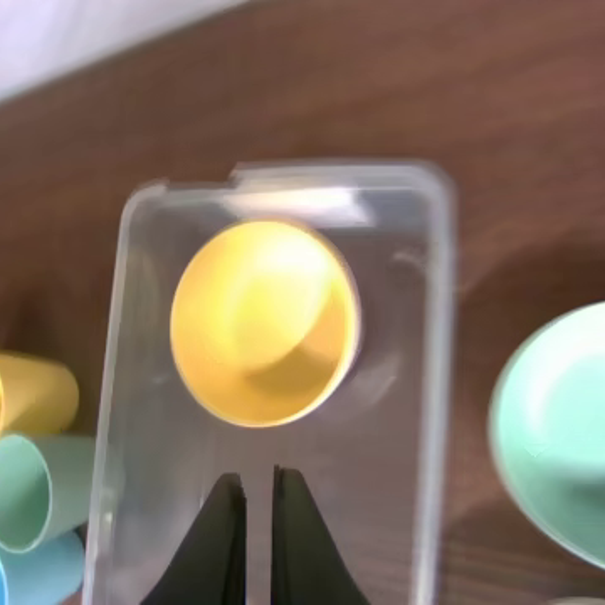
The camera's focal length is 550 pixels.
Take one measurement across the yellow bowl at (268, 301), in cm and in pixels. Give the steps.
Real size ≈ 12.0 cm
Edge pixels: (264, 220), (264, 426)
Size in pixels = 426 − 220 = 206 px
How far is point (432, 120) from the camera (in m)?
0.341
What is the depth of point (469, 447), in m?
0.308
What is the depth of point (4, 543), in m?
0.373
